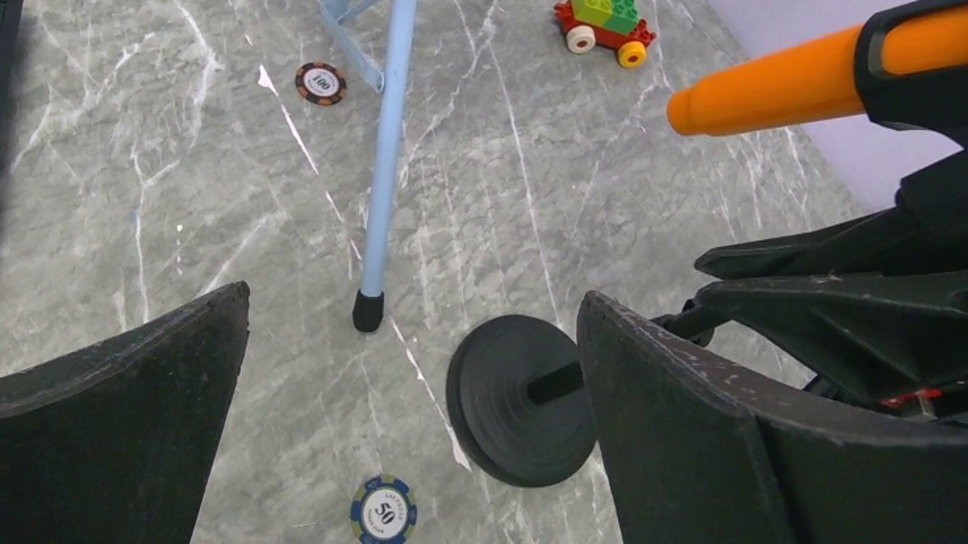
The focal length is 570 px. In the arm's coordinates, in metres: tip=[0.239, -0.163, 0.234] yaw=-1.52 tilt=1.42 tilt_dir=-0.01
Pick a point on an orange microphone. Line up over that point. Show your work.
Orange microphone: at (909, 58)
Going straight down, the gripper lands at: (281, 435)
Offset right in the image ≈ 0.136 m
Offset up in the image ≈ 0.075 m
Image right, in the arm's axes = (cos(yaw), sin(yaw)) = (cos(-1.52), sin(-1.52)) = (0.051, -0.999)
Image up, in the arm's axes = (-sin(yaw), cos(yaw)) = (0.999, 0.051)
Move = offset right · image right + offset up · image up = 0.136 · (0.051, -0.999) + 0.075 · (0.999, 0.051) = (0.082, -0.132) m
New position = tip + move = (0.239, -0.163) + (0.082, -0.132) = (0.321, -0.295) m
Length of the move = √(0.082² + (-0.132)²) = 0.155 m
Lined up to begin with (within 0.02 m)? 0.155 ≥ 0.02, so no
